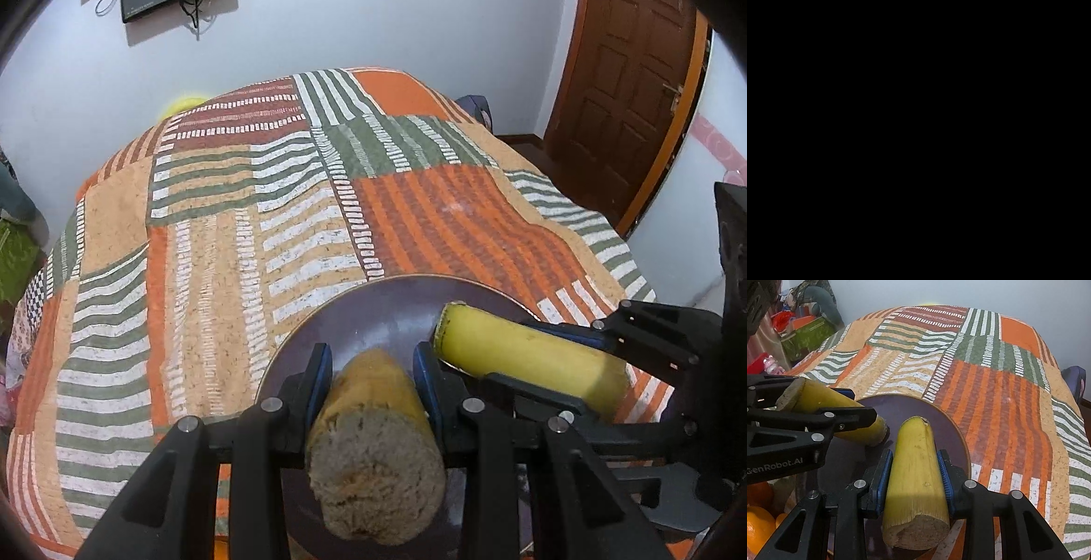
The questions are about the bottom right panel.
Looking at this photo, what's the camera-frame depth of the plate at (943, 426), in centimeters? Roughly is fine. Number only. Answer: 16
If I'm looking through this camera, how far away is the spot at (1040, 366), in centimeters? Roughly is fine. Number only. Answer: 26
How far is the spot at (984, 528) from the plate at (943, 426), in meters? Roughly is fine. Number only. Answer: 0.12
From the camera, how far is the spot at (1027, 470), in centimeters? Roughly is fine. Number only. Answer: 13
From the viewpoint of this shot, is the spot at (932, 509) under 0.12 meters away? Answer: Yes
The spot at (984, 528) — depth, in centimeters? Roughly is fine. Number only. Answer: 5
